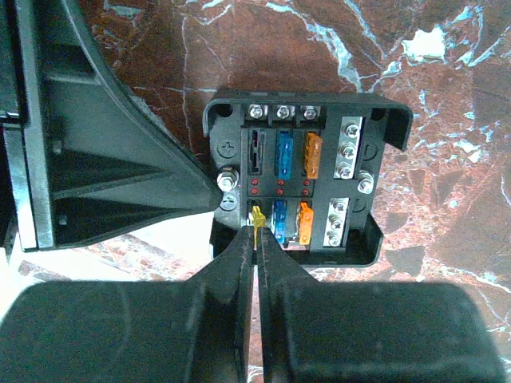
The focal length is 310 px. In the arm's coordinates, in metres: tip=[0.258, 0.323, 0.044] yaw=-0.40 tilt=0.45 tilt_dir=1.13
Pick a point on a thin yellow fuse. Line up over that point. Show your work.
Thin yellow fuse: pixel (257, 218)
Where the gripper would land: (246, 220)
Gap right in the picture ≈ 0.005 m
Gap up in the picture ≈ 0.003 m
Picture right, in the arm's axes = (cos(yaw), sin(yaw)) = (cos(-0.40), sin(-0.40)) = (0.921, -0.389)
Picture up, in the arm's axes = (-sin(yaw), cos(yaw)) = (0.389, 0.921)
Move = gap right × picture right + gap up × picture up = 0.005 × (0.921, -0.389) + 0.003 × (0.389, 0.921) = (0.006, 0.001) m
Target = tip + move = (0.258, 0.323) + (0.006, 0.001) = (0.264, 0.324) m
Distance to move = √(0.006² + 0.001²) = 0.006 m
Lined up before the move (within 0.02 m)? 0.006 < 0.02, so yes
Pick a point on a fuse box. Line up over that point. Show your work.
Fuse box: pixel (295, 186)
Where the gripper would land: (246, 220)
Gap right in the picture ≈ 0.024 m
Gap up in the picture ≈ 0.018 m
Picture right, in the arm's axes = (cos(yaw), sin(yaw)) = (cos(-0.40), sin(-0.40)) = (0.921, -0.389)
Picture up, in the arm's axes = (-sin(yaw), cos(yaw)) = (0.389, 0.921)
Move = gap right × picture right + gap up × picture up = 0.024 × (0.921, -0.389) + 0.018 × (0.389, 0.921) = (0.029, 0.007) m
Target = tip + move = (0.258, 0.323) + (0.029, 0.007) = (0.287, 0.330) m
Distance to move = √(0.029² + 0.007²) = 0.030 m
Lined up before the move (within 0.02 m)? 0.030 ≥ 0.02, so no
